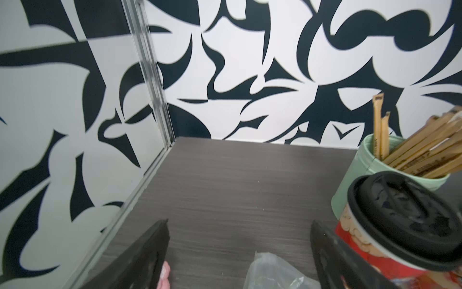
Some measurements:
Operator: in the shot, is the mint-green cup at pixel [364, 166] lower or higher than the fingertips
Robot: Higher.
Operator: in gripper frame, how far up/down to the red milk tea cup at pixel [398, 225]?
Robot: 3.2 cm down.
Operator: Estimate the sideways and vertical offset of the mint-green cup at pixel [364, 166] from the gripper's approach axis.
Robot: 20.7 cm right and 6.5 cm down.
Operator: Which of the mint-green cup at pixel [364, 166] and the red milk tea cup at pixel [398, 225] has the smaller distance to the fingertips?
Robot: The red milk tea cup.
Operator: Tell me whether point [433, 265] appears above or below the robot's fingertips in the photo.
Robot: Below.
